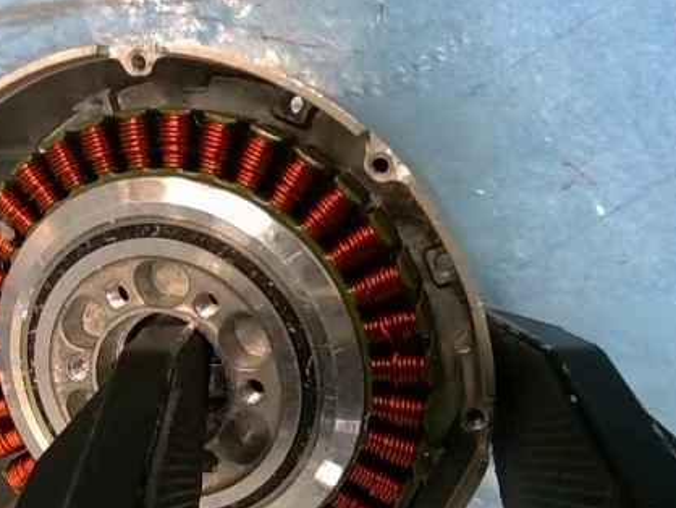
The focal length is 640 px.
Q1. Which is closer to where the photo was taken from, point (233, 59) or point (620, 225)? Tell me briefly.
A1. Comparing point (233, 59) and point (620, 225), the smaller distance from the camera belongs to point (233, 59).

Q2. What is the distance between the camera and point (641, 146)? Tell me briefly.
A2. Measured from the camera, point (641, 146) is 117mm away.

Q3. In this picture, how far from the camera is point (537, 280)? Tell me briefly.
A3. Looking through the camera, point (537, 280) is about 119mm away.

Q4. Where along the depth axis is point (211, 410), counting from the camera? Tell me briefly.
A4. The camera is separated from point (211, 410) by 96mm.

